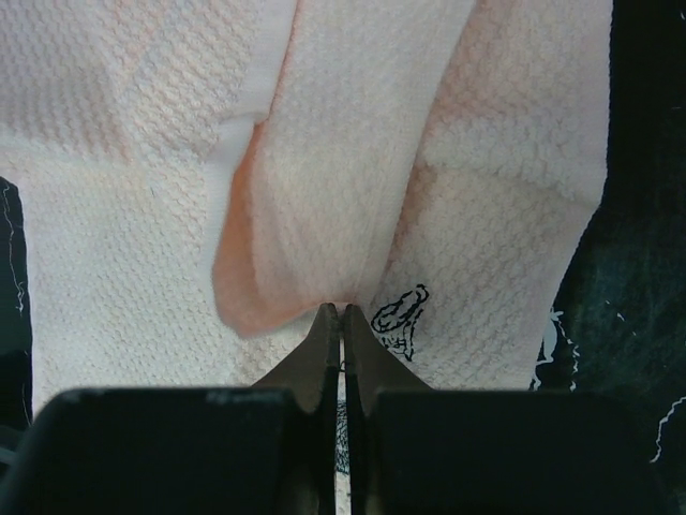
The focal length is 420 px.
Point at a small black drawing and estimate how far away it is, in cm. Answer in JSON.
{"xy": [393, 322], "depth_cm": 15.0}
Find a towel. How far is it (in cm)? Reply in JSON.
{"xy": [227, 166], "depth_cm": 15.2}
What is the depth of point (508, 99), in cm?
12.5
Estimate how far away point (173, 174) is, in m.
0.158
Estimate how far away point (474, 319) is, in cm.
14.1
